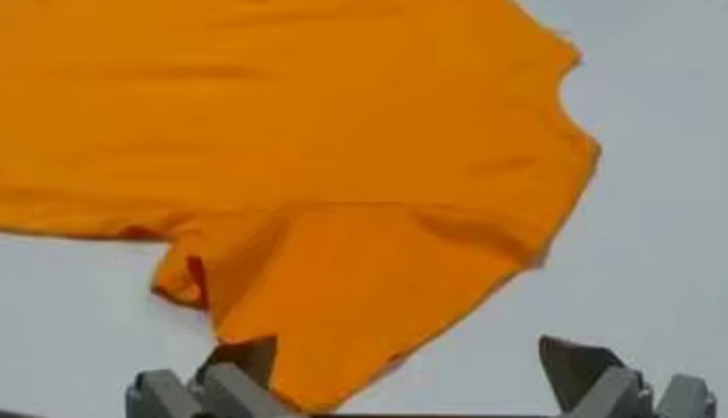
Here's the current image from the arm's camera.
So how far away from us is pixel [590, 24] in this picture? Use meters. About 0.630 m.
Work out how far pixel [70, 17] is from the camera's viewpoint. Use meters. About 0.593 m.
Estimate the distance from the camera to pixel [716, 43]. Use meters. About 0.603 m.
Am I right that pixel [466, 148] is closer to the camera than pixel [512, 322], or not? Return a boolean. False
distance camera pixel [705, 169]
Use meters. About 0.437 m.
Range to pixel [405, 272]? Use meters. About 0.347 m.
